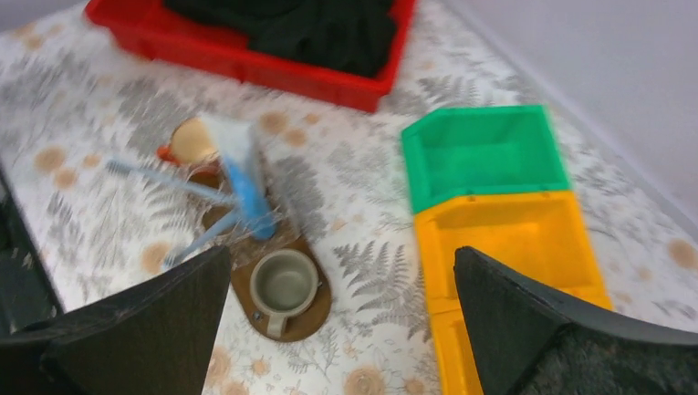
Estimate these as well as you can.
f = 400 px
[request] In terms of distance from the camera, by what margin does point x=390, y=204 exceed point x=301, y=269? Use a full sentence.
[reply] With point x=301, y=269 set to zero depth, point x=390, y=204 sits at 10.2cm.
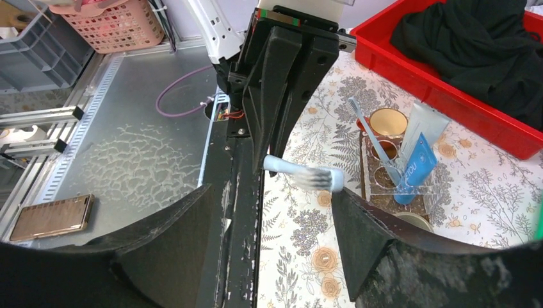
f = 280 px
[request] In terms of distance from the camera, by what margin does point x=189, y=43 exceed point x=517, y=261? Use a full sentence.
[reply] With point x=517, y=261 set to zero depth, point x=189, y=43 sits at 80.1cm.
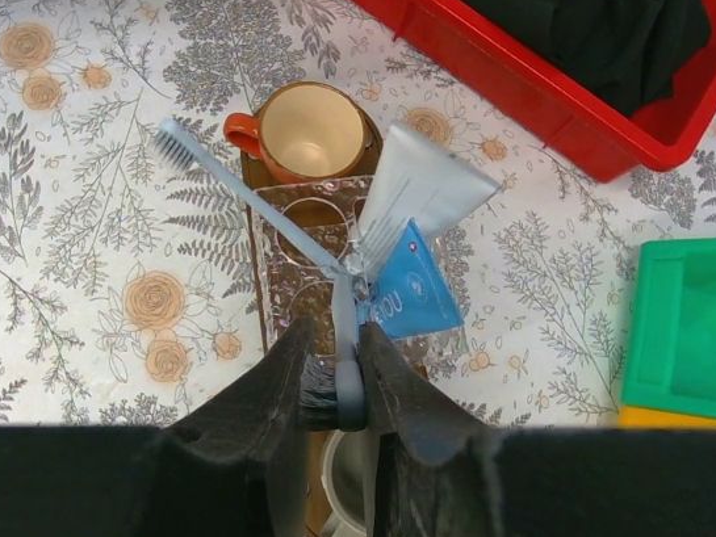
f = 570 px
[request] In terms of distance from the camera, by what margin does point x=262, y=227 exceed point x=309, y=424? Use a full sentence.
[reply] With point x=309, y=424 set to zero depth, point x=262, y=227 sits at 17.7cm.
